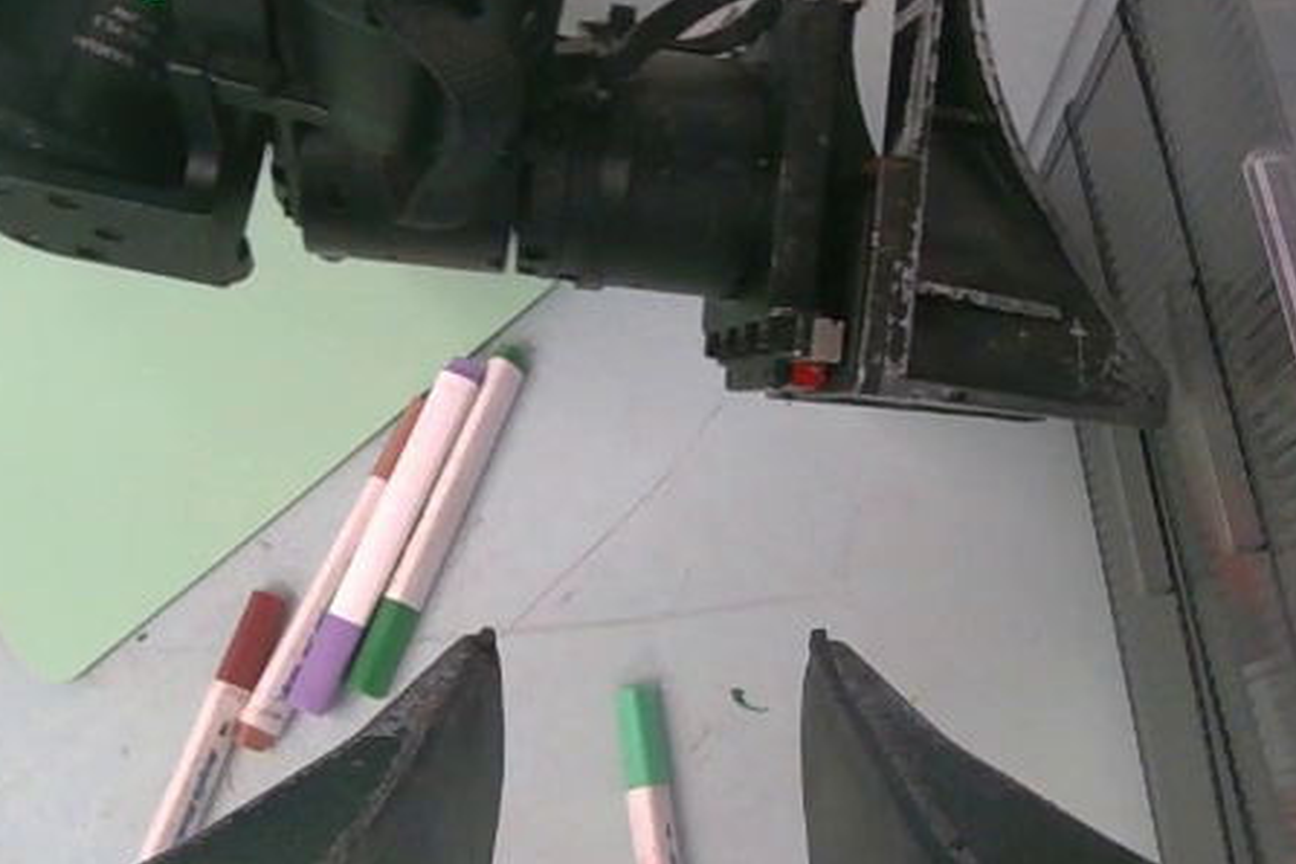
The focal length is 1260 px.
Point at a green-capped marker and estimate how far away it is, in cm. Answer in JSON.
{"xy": [503, 378], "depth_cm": 40.9}
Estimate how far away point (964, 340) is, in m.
0.282
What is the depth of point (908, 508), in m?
0.403
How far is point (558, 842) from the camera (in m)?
0.377
